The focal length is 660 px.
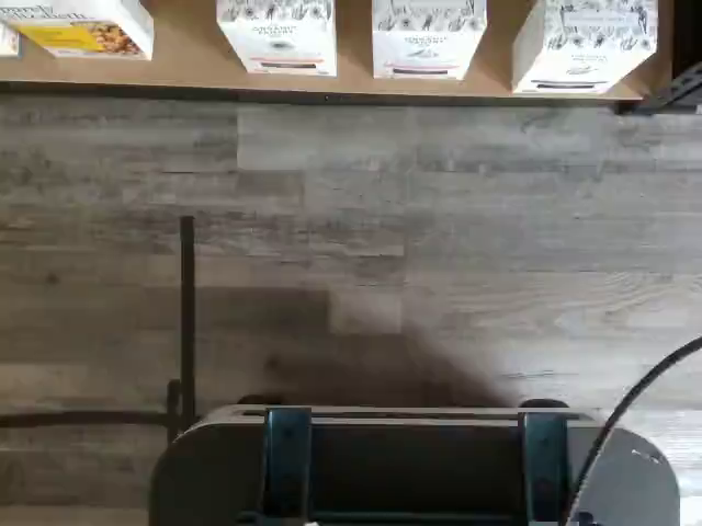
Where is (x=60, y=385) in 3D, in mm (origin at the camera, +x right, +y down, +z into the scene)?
(-437, 161, 972)

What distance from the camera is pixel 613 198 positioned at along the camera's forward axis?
954mm

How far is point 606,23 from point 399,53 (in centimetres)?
22.5

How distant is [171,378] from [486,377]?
18.04 inches

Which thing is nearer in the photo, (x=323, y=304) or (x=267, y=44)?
(x=267, y=44)

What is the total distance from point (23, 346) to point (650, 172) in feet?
3.09

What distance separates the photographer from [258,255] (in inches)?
38.08

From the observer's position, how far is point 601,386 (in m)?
0.95

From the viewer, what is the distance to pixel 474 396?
0.96 m

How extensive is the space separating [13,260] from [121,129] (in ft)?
0.81

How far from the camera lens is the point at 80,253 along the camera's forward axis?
38.30 inches

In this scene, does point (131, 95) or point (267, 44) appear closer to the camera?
point (267, 44)

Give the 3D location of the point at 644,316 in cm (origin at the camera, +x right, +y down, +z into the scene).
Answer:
(40.6, 5.9, 95.2)

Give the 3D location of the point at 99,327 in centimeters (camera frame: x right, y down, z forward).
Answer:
(-38.1, 7.6, 97.2)

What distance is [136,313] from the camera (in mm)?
971

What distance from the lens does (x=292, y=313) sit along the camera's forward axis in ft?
3.17

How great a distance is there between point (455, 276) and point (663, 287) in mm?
295

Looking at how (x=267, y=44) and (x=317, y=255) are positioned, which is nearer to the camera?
(x=267, y=44)

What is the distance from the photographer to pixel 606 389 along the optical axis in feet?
3.13

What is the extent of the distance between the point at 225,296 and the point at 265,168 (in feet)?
0.65

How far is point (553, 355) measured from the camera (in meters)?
0.95
